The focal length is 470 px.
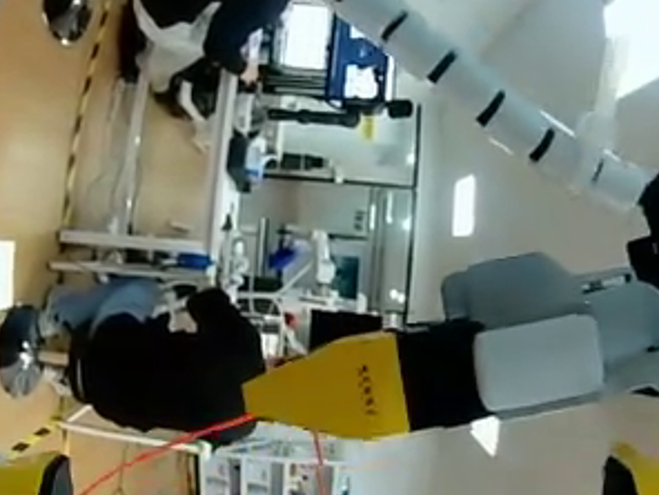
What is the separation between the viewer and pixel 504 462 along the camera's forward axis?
3.054 m

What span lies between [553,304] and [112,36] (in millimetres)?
2503

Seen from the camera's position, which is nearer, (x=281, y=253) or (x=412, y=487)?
(x=281, y=253)

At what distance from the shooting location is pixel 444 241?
5.305 meters

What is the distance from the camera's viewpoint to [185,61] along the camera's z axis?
1.961 meters

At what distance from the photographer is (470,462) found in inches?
144.82

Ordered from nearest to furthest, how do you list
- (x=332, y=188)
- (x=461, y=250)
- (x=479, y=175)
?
(x=479, y=175) → (x=461, y=250) → (x=332, y=188)

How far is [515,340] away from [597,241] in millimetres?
2592

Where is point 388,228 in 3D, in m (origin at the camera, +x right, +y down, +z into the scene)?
(0.746, -0.241, 5.925)

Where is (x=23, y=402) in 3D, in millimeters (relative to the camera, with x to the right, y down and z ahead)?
(-1240, 611, 1525)

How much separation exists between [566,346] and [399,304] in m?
5.918

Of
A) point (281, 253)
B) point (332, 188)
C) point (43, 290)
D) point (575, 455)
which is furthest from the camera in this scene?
point (332, 188)

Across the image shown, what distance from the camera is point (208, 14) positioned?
157.7cm

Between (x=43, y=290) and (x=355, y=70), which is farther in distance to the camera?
(x=355, y=70)

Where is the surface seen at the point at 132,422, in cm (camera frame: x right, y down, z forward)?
(-69.2, 60.5, 145.8)

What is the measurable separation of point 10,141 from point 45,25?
49.3 cm

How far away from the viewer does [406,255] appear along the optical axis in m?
5.915

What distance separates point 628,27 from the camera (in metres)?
1.879

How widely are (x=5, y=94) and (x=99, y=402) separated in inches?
44.74

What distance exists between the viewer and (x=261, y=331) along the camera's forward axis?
6.809 ft

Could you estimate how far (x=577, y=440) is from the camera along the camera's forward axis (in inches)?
86.33

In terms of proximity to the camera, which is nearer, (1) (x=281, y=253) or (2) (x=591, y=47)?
(2) (x=591, y=47)

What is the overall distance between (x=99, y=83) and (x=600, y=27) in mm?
2769
